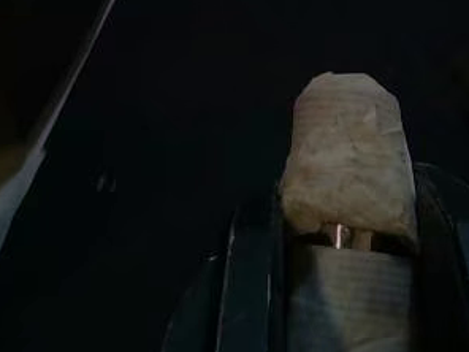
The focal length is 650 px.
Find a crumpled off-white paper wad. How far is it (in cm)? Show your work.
Position in the image: (341, 156)
Edge pixels: (290, 150), (408, 158)
Apparent size = √((408 − 290)² + (158 − 150)²) = 118 px
Real size ≈ 1.9 cm
Depth = focal length × real size / apparent size = 650 × 1.9 / 118 = 10.5 cm
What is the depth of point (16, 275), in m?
0.849
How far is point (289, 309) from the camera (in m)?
0.085
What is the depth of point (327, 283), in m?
0.087
